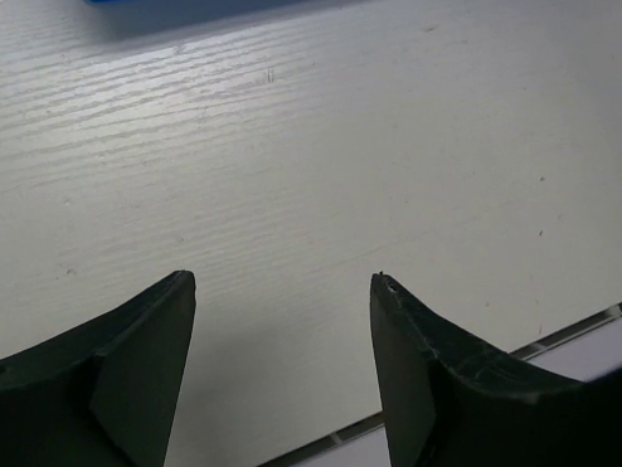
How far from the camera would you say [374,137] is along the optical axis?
284 millimetres

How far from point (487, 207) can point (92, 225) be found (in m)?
0.230

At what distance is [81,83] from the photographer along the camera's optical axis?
234 millimetres

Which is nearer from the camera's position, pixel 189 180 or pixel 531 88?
pixel 189 180

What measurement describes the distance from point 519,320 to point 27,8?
1.078 feet

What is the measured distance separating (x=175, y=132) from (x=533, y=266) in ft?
0.780

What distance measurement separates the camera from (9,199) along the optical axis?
22.8 centimetres

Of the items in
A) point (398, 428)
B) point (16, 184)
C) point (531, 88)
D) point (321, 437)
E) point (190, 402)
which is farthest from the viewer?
point (531, 88)

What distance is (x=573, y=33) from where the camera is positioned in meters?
0.324

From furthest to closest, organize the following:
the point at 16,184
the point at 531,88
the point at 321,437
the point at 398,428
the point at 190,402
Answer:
the point at 531,88 → the point at 321,437 → the point at 190,402 → the point at 16,184 → the point at 398,428

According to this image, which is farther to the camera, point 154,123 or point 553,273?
point 553,273

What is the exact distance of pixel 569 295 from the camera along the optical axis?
1.101 ft

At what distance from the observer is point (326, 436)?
286 millimetres

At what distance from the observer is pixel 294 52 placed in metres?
0.266

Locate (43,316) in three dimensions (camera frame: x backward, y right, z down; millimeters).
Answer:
(-235, -130, 40)

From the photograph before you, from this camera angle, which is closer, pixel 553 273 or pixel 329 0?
pixel 329 0

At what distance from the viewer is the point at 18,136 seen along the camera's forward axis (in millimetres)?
227

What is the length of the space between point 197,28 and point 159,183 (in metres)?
0.082

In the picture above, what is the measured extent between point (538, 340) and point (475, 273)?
6.8cm

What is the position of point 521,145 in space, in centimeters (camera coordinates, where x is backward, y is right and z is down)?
(-31.6, 13.4, -5.6)

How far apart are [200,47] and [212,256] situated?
10.8cm

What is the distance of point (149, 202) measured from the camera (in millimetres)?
248

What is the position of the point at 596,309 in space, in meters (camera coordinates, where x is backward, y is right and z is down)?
(-0.344, 0.196, 0.052)
